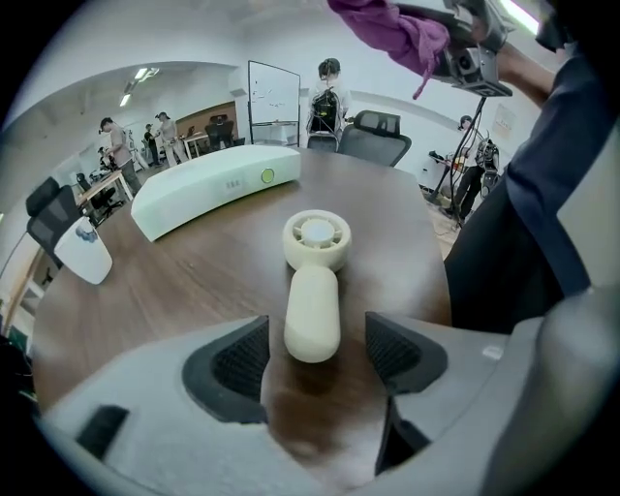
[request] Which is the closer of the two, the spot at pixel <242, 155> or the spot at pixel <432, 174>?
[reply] spot at pixel <242, 155>
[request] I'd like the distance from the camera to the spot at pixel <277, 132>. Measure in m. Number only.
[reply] 2.20
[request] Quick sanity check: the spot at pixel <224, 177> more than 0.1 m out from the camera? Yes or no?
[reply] Yes
